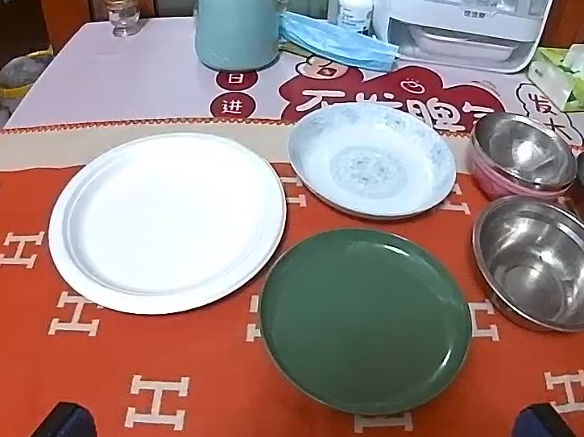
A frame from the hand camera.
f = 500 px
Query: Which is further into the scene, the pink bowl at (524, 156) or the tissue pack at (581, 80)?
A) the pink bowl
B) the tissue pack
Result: B)
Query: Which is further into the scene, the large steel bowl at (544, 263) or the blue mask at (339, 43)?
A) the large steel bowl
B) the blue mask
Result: B)
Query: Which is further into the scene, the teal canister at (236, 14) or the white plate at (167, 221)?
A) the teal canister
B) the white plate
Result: A)
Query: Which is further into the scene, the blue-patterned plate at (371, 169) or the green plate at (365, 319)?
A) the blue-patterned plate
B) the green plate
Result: A)
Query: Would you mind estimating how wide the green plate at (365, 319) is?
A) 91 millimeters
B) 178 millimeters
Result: B)
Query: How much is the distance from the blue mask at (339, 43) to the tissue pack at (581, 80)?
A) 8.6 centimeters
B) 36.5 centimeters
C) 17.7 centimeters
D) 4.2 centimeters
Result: B)
